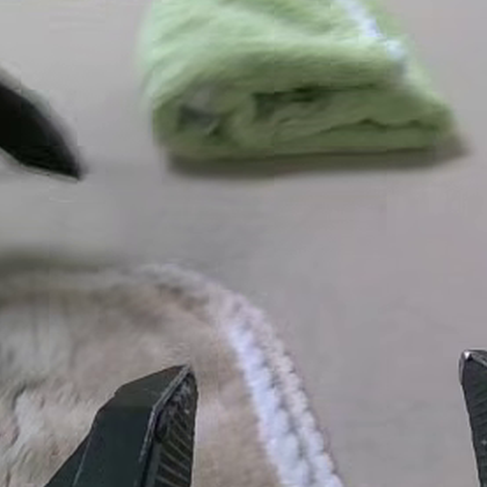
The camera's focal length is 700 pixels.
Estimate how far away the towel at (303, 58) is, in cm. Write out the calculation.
Physical size ~ 13.7 cm
Edge pixels: (142, 66), (410, 53)
Apparent size = sqrt((410 - 142)**2 + (66 - 53)**2) = 268 px
Distance = focal length * physical size / apparent size = 700 * 13.7 / 268 = 35.8 cm
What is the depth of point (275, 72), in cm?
34.4
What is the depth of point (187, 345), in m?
0.255
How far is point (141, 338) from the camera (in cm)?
25.8
